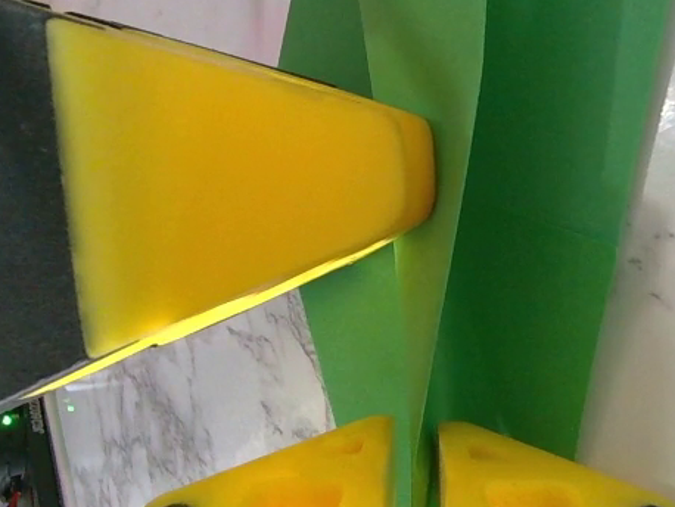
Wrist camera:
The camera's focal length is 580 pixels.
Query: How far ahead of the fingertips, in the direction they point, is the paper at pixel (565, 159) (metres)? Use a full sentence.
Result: Along where the gripper points, the separation between its tips and the paper at pixel (565, 159) is 0.012 metres.
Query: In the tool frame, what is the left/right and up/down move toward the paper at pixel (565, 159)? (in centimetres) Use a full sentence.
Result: The alignment correction needed for the paper at pixel (565, 159) in the end effector's frame is 2.1 centimetres right and 4.5 centimetres up.
